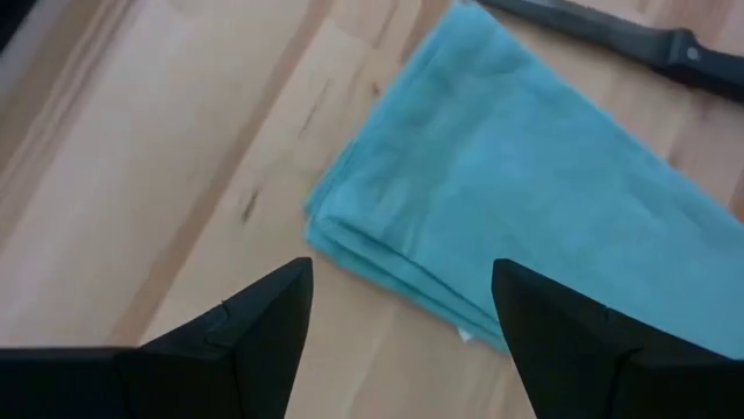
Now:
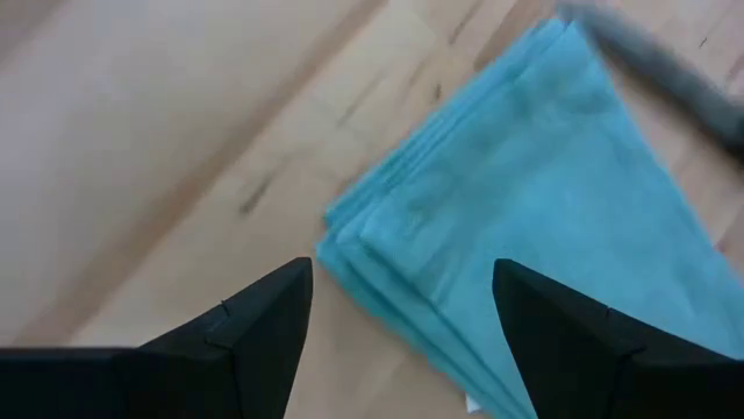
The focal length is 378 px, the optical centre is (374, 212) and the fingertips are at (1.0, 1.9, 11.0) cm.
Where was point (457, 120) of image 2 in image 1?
[391, 106]
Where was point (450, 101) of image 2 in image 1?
[385, 93]
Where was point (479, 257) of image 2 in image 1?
[437, 211]
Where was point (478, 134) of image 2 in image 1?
[412, 113]
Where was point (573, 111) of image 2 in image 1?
[492, 74]
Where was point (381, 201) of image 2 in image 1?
[342, 184]
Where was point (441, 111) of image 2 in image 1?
[379, 102]
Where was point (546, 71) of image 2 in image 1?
[456, 49]
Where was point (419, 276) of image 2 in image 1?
[385, 235]
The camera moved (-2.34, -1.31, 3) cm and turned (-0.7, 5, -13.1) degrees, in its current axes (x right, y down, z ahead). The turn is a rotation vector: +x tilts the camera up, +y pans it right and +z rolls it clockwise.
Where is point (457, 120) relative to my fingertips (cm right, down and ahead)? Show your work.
Match in image 1: (391, 106)
Lens distortion: small
Corrected for the turn = (391, 106) rotated by (0.7, -5, 13.1) degrees = (382, 104)
Shift in x = 382 - 457 = -75 px
Pixels from centre = 382 - 374 = 8 px
Depth = (focal length * move right - pixels from centre * move ahead) / shift = (378 * (-2.34) - 8 * 3) / (-75) = (-884.52 - 24) / (-75) = -908.52 / (-75) = 12.1 cm
Right of the camera = (x - centre x) * depth / focal length = (457 - 374) * 12.1 / 378 = 2.7 cm
Down from the camera = (y - centre y) * depth / focal length = (120 - 212) * 12.1 / 378 = -2.9 cm
From the fingertips = (right, down, depth) - fingertips = (2.7, -2.9, 12.1) - (1.0, 1.9, 11.0) = (1.7, -4.8, 1.1) cm
Would closing now pinch that exact spot? no
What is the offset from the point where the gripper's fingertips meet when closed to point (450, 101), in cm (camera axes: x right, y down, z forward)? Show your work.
Match in image 1: (385, 93)
Lens distortion: small
Corrected for the turn = (385, 93) rotated by (0.7, -5, 13.1) degrees = (380, 90)
Shift in x = 380 - 450 = -70 px
Pixels from centre = 380 - 374 = 6 px
Depth = (focal length * move right - pixels from centre * move ahead) / shift = (378 * (-2.34) - 6 * 3) / (-70) = (-884.52 - 18) / (-70) = -902.52 / (-70) = 12.9 cm
Right of the camera = (x - centre x) * depth / focal length = (450 - 374) * 12.9 / 378 = 2.6 cm
Down from the camera = (y - centre y) * depth / focal length = (101 - 212) * 12.9 / 378 = -3.8 cm
From the fingertips = (right, down, depth) - fingertips = (2.6, -3.8, 12.9) - (1.0, 1.9, 11.0) = (1.6, -5.7, 1.9) cm
Would closing now pinch that exact spot? no
